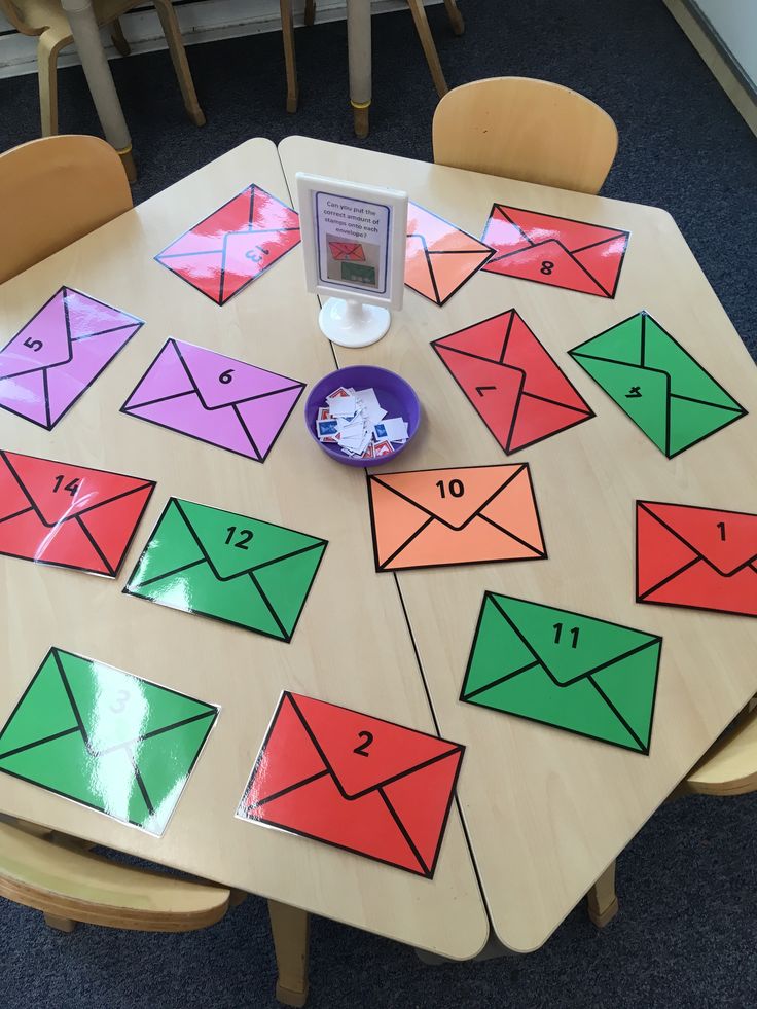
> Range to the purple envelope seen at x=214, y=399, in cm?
Looks like 137.2 cm.
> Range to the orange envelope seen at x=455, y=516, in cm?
Looks like 128.7 cm.
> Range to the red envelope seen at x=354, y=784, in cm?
Looks like 114.6 cm.
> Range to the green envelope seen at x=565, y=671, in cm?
Looks like 120.3 cm.
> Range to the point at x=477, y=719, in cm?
Looks like 117.8 cm.
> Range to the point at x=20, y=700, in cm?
Looks like 118.8 cm.
